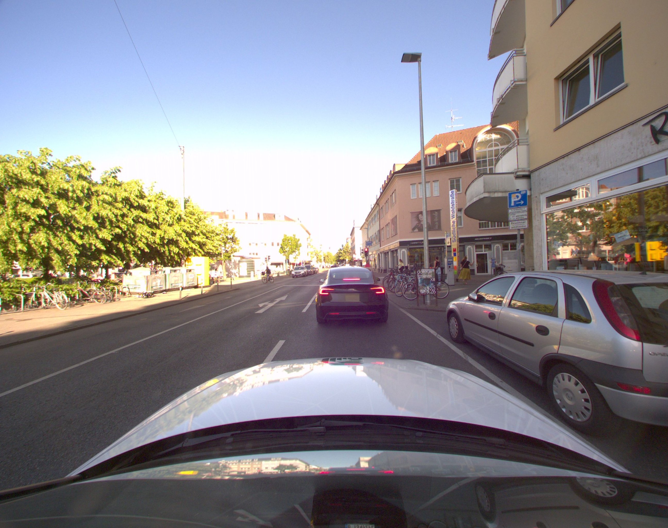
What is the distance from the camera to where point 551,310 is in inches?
102

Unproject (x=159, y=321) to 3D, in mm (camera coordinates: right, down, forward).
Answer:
(-5523, 1804, 7722)

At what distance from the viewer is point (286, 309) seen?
28.6 feet

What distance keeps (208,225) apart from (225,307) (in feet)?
45.2

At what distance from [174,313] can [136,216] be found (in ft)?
28.8

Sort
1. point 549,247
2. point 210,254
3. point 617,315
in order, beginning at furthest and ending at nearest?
point 210,254, point 549,247, point 617,315

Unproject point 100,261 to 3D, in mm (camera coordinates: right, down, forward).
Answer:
(-12469, -72, 13063)

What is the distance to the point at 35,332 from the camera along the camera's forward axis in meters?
6.70

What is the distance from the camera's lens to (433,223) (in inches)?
1028

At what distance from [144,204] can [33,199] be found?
541 cm

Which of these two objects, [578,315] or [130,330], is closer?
[578,315]

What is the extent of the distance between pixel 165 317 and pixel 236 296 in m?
5.80

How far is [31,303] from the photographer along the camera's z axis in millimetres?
10389

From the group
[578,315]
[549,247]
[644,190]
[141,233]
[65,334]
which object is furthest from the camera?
[141,233]

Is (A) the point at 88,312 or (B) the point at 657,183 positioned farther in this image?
(A) the point at 88,312

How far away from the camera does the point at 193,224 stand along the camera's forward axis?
787 inches

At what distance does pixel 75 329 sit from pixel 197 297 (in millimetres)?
6738

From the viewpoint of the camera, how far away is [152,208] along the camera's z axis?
15.6 m

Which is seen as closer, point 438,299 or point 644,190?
point 644,190

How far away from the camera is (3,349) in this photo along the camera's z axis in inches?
224

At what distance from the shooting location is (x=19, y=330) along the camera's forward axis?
7041 millimetres

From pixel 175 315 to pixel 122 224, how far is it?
832 centimetres

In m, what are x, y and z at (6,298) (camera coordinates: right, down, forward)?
(-12.63, 1.36, 9.49)
